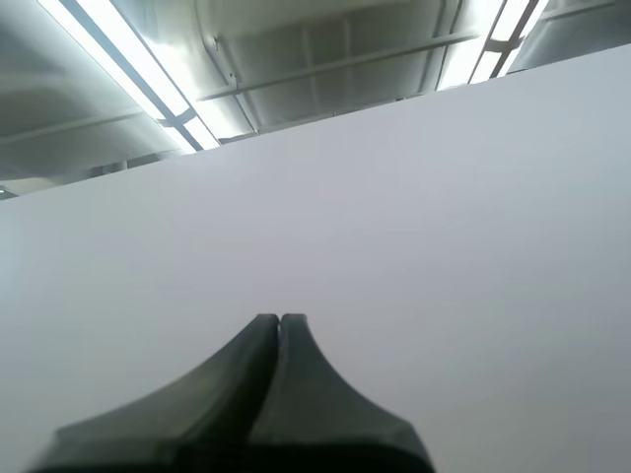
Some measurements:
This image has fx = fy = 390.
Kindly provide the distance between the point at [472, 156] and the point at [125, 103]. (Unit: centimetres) 226.4 cm.
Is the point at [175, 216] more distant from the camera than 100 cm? No.
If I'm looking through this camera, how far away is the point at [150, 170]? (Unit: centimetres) 52.3 cm.
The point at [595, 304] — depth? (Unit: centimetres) 44.6 cm.
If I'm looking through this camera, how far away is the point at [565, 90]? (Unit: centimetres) 49.2 cm.
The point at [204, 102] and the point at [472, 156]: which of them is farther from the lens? The point at [204, 102].
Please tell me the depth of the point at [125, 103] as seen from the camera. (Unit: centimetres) 219.6 cm.
